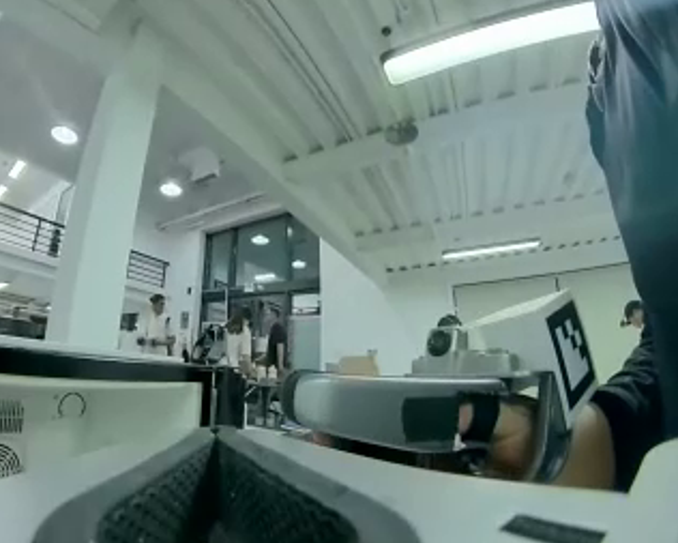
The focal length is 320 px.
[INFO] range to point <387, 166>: 9.6 feet
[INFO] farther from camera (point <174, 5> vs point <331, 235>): Point <331, 235>
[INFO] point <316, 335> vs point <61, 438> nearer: Point <61, 438>
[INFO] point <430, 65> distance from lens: 5.0 feet
